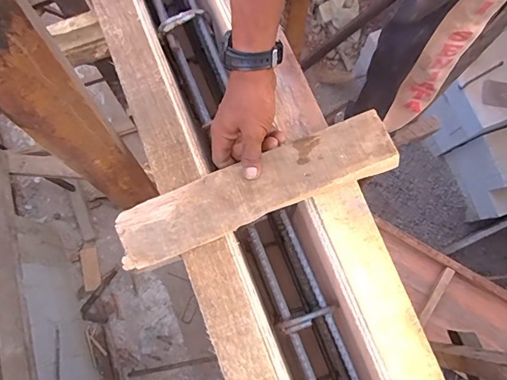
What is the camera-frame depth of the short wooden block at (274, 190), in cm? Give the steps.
Edges: (121, 244), (388, 135)
Actual size parallel to the image plane ≈ 35.3 cm
Apparent size = sqrt((388 - 121)^2 + (244 - 135)^2) = 288 px
Focal length ≈ 400 px
Distance = focal length * actual size / apparent size = 400 * 35.3 / 288 = 49.0 cm
